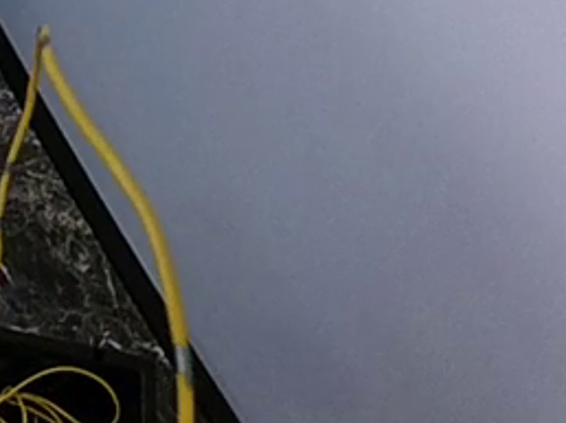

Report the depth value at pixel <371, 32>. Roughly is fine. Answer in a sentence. The distance from the camera to pixel <371, 32> is 396 millimeters.
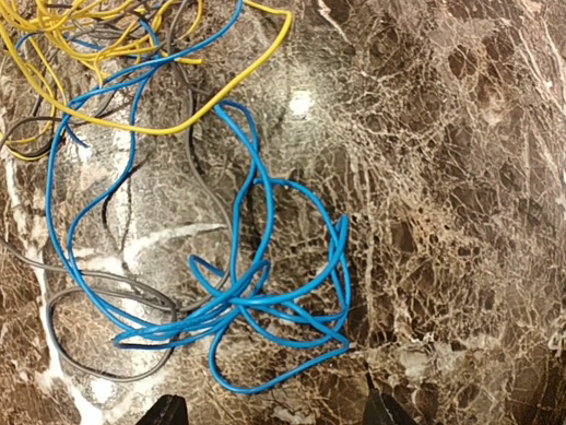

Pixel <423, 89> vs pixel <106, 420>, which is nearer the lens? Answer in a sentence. Between pixel <106, 420> and pixel <423, 89>, the nearer to the camera turns out to be pixel <106, 420>.
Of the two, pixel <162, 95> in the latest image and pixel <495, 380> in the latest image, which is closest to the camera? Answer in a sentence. Comparing how far pixel <162, 95> in the latest image and pixel <495, 380> in the latest image are from the camera, the nearer is pixel <495, 380> in the latest image.
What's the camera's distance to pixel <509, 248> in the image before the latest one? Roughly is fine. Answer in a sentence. From the lens, pixel <509, 248> in the image before the latest one is about 376 millimeters away.
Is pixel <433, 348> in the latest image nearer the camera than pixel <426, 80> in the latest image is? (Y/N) Y
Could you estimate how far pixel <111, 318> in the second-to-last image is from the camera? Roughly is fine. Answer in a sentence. The distance between the lens and pixel <111, 318> in the second-to-last image is 507 millimeters.
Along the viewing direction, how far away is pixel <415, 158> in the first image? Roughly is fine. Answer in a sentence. Pixel <415, 158> in the first image is at a depth of 398 millimeters.
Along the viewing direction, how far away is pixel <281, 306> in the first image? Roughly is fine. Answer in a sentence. Measured from the camera, pixel <281, 306> in the first image is 487 millimeters away.
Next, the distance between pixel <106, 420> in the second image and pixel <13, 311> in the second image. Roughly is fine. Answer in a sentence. A string stretched from pixel <106, 420> in the second image to pixel <13, 311> in the second image would measure 64 millimeters.
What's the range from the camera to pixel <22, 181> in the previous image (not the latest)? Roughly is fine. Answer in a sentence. The depth of pixel <22, 181> in the previous image (not the latest) is 528 millimeters.
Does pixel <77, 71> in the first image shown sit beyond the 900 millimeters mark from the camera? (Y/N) N
